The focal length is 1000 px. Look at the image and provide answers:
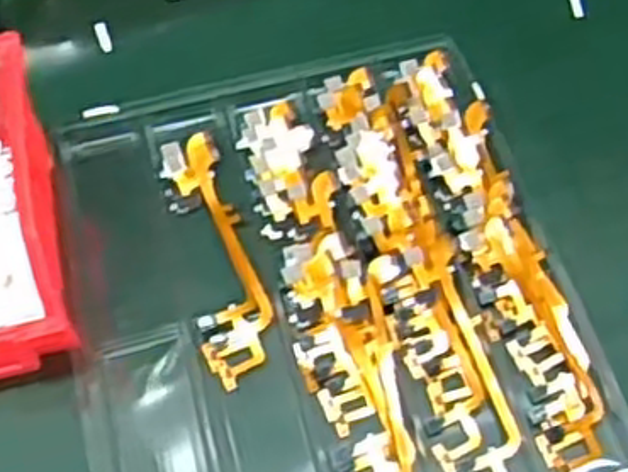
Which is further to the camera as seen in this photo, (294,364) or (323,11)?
(323,11)

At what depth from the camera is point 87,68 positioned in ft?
1.85

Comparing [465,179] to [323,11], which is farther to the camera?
[323,11]

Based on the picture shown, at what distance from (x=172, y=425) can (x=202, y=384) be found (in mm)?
22

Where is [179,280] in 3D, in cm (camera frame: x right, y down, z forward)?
(-6.1, 2.1, 47.7)

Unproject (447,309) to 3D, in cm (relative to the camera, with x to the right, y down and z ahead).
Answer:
(6.0, 3.3, 44.9)

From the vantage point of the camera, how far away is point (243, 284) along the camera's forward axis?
18.43 inches

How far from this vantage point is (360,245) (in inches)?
18.64

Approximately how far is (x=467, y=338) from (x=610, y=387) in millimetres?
66

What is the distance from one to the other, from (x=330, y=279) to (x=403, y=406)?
0.07m

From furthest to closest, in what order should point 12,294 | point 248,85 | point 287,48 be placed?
point 287,48 > point 248,85 > point 12,294

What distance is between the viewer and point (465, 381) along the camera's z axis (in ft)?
1.42

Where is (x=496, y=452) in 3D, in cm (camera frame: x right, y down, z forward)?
(7.6, 9.1, 41.3)

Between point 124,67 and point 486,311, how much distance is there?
24.8cm

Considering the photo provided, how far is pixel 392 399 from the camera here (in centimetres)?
43.0

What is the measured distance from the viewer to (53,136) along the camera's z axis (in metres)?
0.53

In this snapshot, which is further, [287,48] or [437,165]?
[287,48]

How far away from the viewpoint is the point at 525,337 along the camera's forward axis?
44.4 cm

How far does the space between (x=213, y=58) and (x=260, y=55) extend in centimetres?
2.7

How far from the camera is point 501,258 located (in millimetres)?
463

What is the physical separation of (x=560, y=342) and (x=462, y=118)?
0.452 feet

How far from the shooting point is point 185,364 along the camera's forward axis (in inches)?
17.71

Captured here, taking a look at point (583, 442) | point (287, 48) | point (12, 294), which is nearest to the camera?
point (583, 442)
